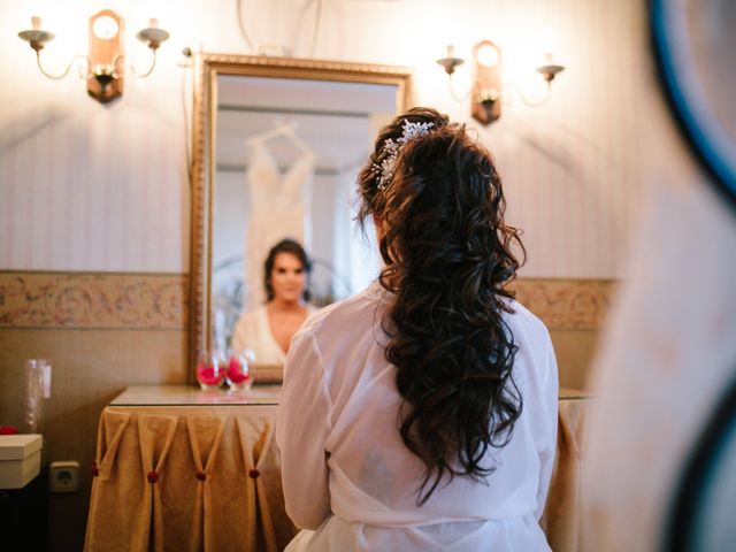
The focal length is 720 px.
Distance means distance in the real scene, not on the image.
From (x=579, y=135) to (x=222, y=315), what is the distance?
1643 mm

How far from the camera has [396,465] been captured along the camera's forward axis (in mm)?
1154

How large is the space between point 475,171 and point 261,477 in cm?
130

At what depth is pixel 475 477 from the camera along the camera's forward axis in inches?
45.9

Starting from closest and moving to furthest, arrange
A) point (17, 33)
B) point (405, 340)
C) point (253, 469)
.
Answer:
point (405, 340), point (253, 469), point (17, 33)

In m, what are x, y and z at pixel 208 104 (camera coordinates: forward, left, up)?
(2.68, 0.59, 0.64)

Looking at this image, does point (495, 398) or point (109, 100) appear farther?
point (109, 100)

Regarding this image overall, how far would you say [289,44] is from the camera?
9.13 ft

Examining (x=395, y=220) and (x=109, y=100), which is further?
(x=109, y=100)

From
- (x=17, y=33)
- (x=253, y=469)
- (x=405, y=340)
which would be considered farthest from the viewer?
(x=17, y=33)

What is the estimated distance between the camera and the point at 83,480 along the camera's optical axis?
2582mm

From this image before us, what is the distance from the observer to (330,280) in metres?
2.74

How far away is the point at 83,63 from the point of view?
2.63 meters

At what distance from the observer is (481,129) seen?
293 centimetres

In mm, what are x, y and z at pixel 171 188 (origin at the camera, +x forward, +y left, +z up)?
(2672, 730, 327)

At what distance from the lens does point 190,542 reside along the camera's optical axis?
2090 millimetres

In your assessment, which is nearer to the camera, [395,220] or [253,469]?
[395,220]

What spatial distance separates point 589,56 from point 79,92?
206 cm

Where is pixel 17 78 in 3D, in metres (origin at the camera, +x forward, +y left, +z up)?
(2.59, 1.26, 0.71)

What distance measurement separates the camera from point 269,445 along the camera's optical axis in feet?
6.97

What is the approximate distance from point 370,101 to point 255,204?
61cm

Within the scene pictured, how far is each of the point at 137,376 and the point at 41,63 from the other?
1190 millimetres

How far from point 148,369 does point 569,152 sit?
6.21ft
